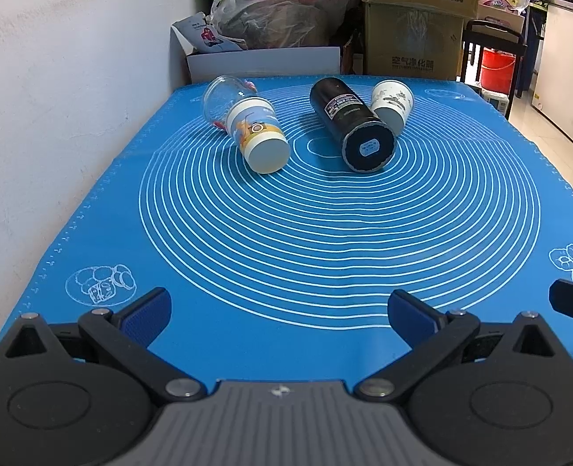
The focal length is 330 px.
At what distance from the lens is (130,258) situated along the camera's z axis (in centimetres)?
30.1

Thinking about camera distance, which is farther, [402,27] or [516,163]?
[402,27]

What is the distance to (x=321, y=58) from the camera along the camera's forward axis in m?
0.654

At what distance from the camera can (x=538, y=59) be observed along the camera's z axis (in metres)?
1.663

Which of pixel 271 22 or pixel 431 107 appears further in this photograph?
pixel 271 22

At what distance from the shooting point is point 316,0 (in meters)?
0.640

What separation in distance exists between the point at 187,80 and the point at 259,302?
0.710 m

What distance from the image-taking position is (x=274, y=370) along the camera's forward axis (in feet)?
0.704

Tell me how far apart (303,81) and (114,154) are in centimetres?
41.4

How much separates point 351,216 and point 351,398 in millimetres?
278

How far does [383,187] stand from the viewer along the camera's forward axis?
36.0cm

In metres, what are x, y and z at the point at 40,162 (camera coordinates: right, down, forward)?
(-0.304, -0.083, 0.316)

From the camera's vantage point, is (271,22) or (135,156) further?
(271,22)

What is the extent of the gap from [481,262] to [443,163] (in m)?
0.173

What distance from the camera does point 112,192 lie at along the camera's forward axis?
0.390m

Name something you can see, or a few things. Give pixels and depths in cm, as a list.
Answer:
- printed sleeve (251, 128): 37.0 cm
- white paper cup (390, 103): 41.4 cm
- blue mat (324, 233): 31.2 cm
- black tumbler (353, 124): 34.9 cm

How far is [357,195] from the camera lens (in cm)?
35.1

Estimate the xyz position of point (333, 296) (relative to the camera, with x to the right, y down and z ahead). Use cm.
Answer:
(3.7, 5.1, 25.8)
